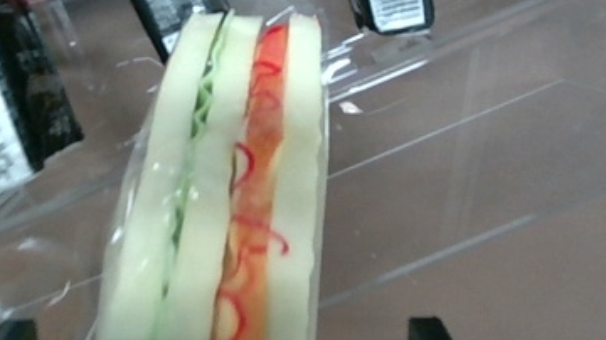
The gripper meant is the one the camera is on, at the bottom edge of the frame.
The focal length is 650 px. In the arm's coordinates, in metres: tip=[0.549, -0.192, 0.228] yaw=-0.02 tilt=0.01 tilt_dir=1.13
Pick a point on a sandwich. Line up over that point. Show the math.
Sandwich: at (223, 271)
Going straight down, the gripper lands at: (230, 320)
Offset right in the image: about -0.002 m
Offset up in the image: about 0.009 m
Image right, in the arm's axes = (cos(yaw), sin(yaw)) = (cos(-0.02), sin(-0.02)) = (1.000, -0.020)
Image up, in the arm's axes = (-sin(yaw), cos(yaw)) = (0.020, 1.000)
Move = offset right * image right + offset up * image up = -0.002 * (1.000, -0.020) + 0.009 * (0.020, 1.000) = (-0.002, 0.009) m
New position = tip + move = (0.549, -0.192) + (-0.002, 0.009) = (0.547, -0.183) m
Distance to move = sqrt((-0.002)^2 + 0.009^2) = 0.009 m
Lined up before moving (within 0.02 m)? 0.009 < 0.02, so yes
